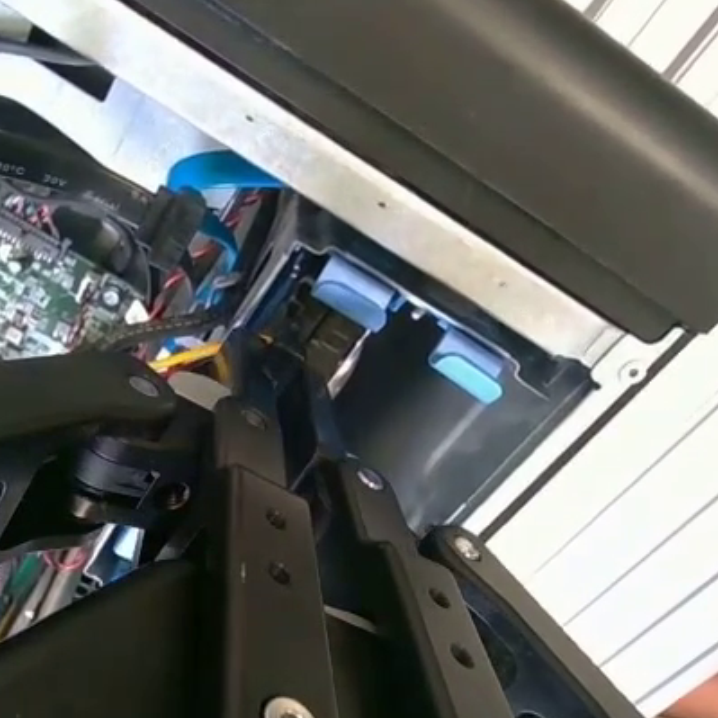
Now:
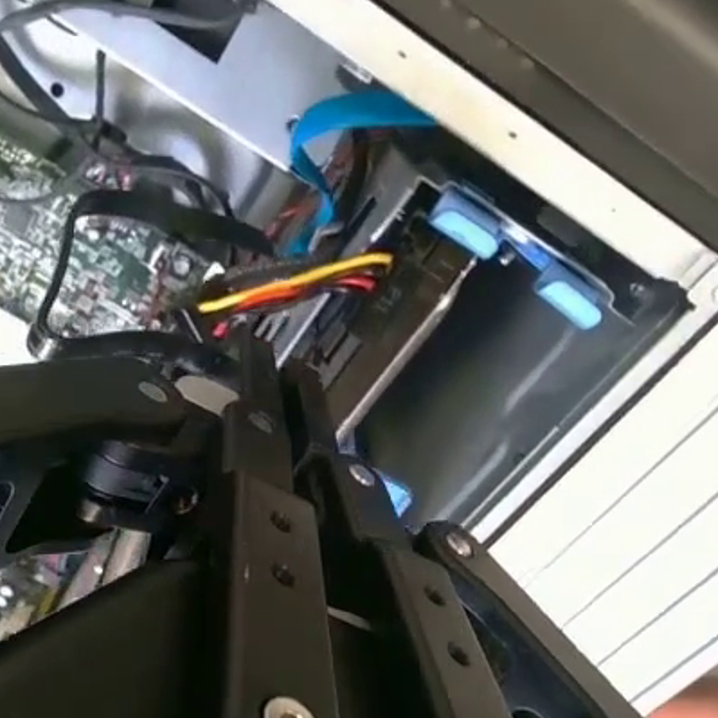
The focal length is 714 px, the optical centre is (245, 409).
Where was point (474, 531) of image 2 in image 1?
hidden
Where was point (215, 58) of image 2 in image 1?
[100, 97]
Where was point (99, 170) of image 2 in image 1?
[18, 199]
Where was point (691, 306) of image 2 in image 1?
[597, 385]
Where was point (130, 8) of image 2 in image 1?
[5, 44]
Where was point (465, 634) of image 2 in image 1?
on the gripper
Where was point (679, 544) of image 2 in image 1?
[647, 570]
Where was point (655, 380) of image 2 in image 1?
[565, 459]
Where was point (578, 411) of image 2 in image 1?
[486, 487]
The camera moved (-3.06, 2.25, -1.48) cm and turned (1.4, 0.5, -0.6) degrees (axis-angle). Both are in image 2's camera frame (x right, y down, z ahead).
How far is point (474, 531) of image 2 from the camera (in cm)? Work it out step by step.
In image 1: hidden, so can't triangulate
Depth ≈ 19.6 cm
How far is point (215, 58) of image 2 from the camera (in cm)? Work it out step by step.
In image 1: (100, 97)
Lens distortion: small
Corrected for the turn = (100, 97) rotated by (-1.4, -0.5, 0.6) degrees = (98, 116)
Parallax in x = 98 - 215 = -117 px
Pixels from centre = 98 - 245 = -147 px
Depth = (focal length × move right - pixels from centre × move ahead) / parallax = (714 × (-3.06) - (-147) × (-1.48)) / (-117) = (-2184.84 - 217.56) / (-117) = -2402.4 / (-117) = 20.5 cm
